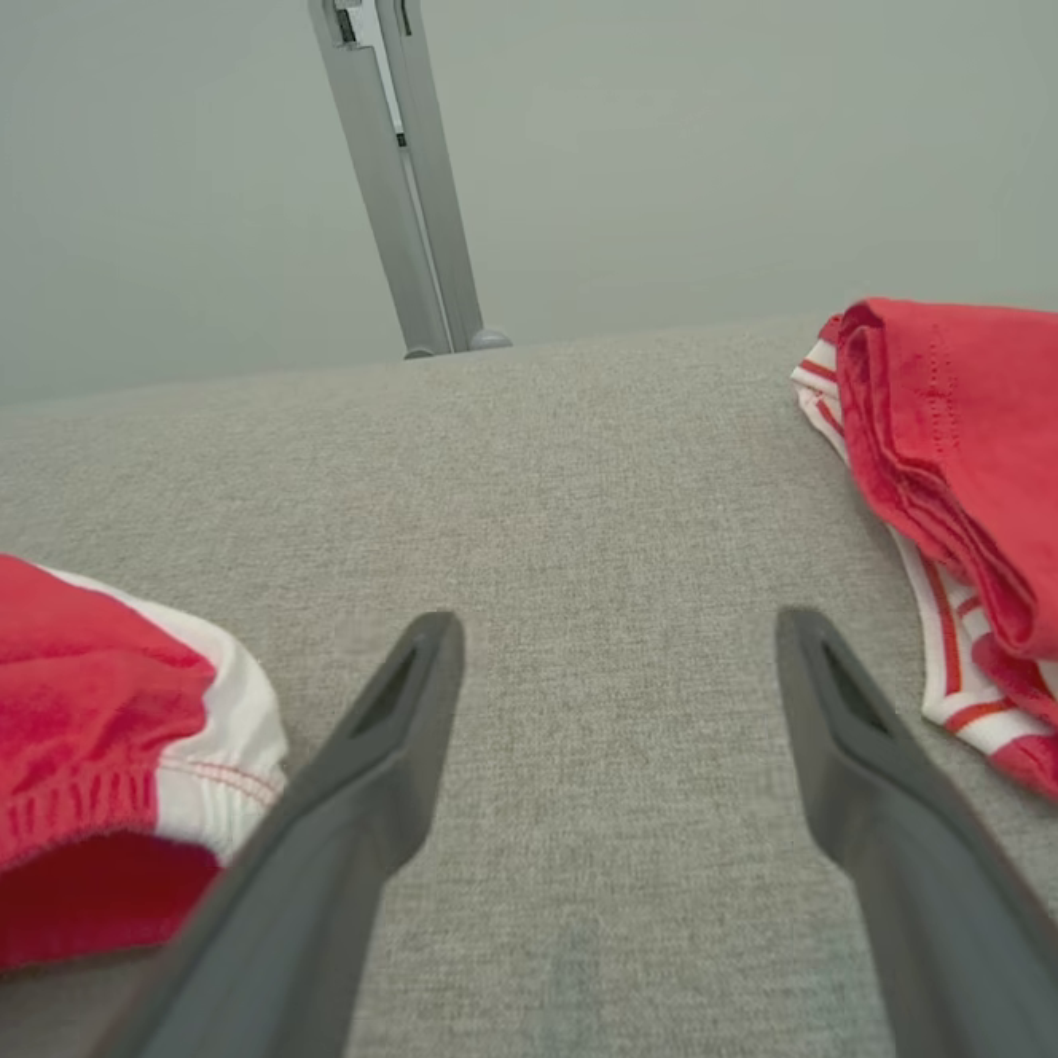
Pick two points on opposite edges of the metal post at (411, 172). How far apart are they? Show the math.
Actual size ≈ 7.5 cm
Edge pixels: (359, 186), (450, 162)
Apparent size = √((450 − 359)² + (186 − 162)²) = 94 px
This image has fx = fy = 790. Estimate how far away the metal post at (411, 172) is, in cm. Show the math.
Distance from the camera = focal length × actual size / apparent size = 790 × 7.5 / 94 = 63.0 cm
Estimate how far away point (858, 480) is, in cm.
23.0
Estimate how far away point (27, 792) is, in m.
0.127
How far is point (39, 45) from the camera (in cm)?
54.6
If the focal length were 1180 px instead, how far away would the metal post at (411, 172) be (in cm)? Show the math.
Distance from the camera = focal length × actual size / apparent size = 1180 × 7.5 / 94 = 94.1 cm
